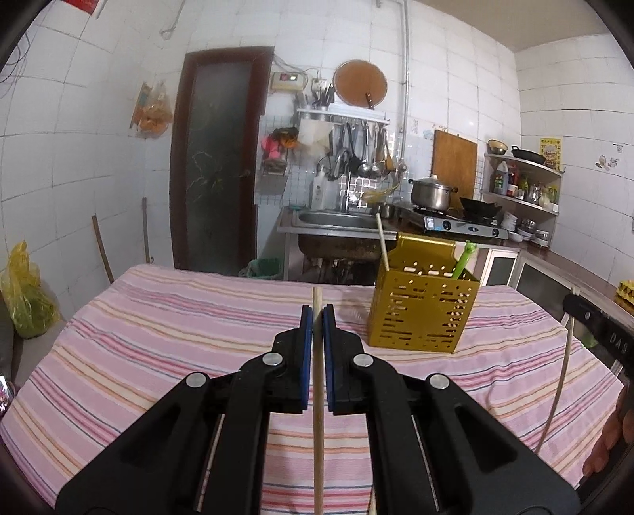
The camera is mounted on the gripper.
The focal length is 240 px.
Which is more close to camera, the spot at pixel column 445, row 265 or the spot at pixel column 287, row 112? The spot at pixel column 445, row 265
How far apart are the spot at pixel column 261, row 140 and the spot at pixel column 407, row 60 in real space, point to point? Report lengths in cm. 123 centimeters
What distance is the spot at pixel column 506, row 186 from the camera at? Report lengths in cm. 147 centimeters
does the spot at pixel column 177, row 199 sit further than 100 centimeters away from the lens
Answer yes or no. Yes
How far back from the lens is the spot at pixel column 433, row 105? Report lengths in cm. 143 centimeters
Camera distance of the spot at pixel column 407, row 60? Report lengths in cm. 129 centimeters
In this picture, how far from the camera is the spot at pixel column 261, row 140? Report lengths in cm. 143 centimeters
